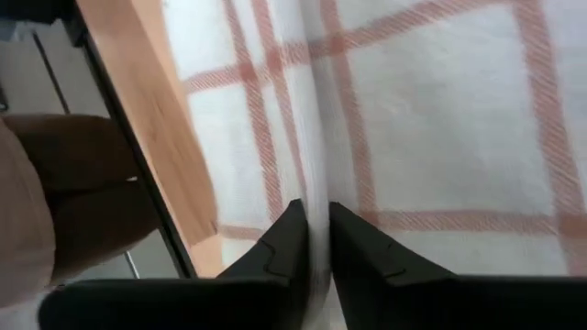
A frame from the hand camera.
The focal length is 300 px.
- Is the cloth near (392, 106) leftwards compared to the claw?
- no
